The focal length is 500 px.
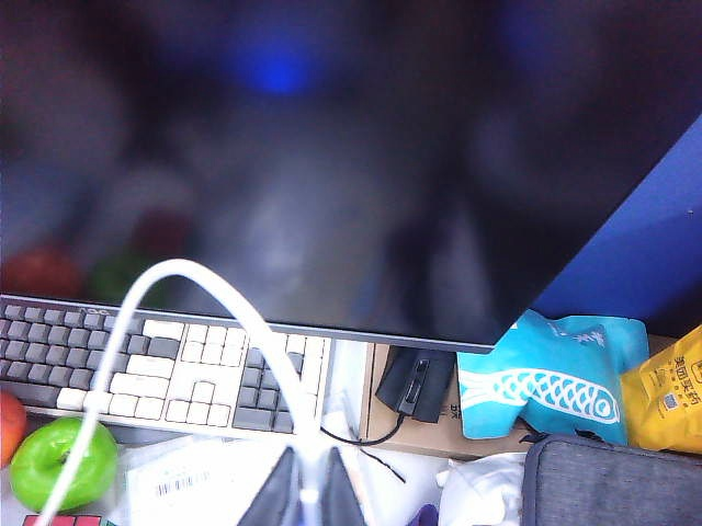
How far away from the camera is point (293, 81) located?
0.197m

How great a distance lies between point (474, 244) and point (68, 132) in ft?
0.688

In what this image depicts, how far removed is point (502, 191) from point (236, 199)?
13.5cm

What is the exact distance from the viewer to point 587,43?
0.583ft

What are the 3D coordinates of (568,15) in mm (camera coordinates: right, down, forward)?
(71, -83, 170)

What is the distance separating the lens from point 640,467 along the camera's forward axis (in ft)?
1.418

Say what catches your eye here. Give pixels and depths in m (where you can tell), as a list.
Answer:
- keyboard (165, 374): 0.488 m
- Type-C charging cable (212, 283)

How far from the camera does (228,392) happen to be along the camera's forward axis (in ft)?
1.600

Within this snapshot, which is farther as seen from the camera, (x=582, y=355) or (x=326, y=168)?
(x=582, y=355)

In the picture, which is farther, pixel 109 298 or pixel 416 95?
pixel 109 298

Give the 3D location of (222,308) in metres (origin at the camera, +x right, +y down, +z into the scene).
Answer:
(-0.099, 0.035, 0.364)

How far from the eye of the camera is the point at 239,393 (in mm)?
487

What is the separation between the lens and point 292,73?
0.194 metres

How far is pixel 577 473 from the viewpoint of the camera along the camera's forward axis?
42.2 centimetres

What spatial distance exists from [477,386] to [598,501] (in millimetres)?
138

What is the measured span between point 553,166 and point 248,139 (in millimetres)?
139

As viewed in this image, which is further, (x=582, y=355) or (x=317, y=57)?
(x=582, y=355)

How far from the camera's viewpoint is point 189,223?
0.911 ft
